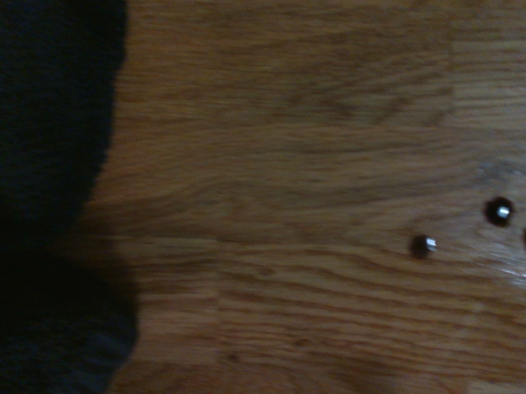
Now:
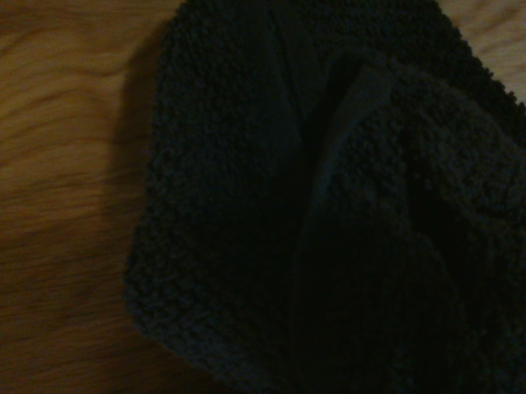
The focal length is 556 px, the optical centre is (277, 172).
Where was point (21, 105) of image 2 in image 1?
out of view
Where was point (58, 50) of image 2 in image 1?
out of view
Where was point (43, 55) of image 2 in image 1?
out of view
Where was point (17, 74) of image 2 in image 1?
out of view
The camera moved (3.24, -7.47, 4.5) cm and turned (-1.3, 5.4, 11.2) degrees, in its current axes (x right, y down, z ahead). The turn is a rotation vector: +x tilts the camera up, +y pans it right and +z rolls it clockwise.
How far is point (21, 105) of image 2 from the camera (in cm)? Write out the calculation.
Same point in image 1: out of view, so can't triangulate
Estimated depth ≈ 19.3 cm
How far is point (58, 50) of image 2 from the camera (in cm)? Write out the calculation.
Same point in image 1: out of view, so can't triangulate
Estimated depth ≈ 19.4 cm
